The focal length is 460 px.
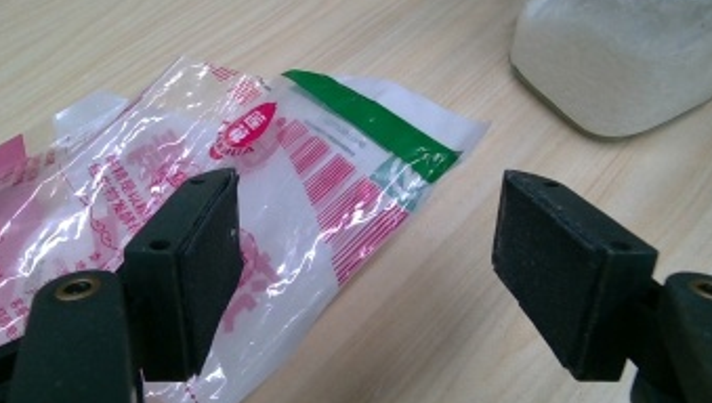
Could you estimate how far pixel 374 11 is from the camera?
0.262m

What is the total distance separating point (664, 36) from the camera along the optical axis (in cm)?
15.3

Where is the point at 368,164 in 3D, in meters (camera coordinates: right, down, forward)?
(0.004, -0.011, 0.138)

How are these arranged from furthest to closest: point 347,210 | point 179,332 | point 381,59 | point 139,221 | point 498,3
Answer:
point 498,3 > point 381,59 > point 139,221 > point 347,210 > point 179,332

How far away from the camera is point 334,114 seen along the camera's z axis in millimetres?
153

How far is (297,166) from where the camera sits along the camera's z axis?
144mm

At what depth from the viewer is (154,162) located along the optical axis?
0.527ft

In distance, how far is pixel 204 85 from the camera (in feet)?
0.564

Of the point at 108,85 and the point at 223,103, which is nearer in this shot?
the point at 223,103

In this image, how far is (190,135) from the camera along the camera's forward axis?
0.540 ft

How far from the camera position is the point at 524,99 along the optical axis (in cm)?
21.2

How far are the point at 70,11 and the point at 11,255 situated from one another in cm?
21.3

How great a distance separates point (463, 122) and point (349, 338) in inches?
3.09

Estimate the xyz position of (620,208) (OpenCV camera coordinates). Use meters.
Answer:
(0.100, 0.003, 0.174)

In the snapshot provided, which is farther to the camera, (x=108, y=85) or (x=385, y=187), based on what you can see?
(x=108, y=85)

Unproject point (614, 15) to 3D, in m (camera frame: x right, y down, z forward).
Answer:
(0.089, -0.064, 0.159)

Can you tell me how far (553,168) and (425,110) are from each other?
0.073 metres

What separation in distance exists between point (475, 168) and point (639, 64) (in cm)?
6.7

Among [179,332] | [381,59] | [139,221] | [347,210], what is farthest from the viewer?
[381,59]

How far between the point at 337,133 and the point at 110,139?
83mm

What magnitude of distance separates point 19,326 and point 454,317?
0.453 feet

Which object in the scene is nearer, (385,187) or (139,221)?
(385,187)

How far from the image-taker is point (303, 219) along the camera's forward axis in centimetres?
13.4
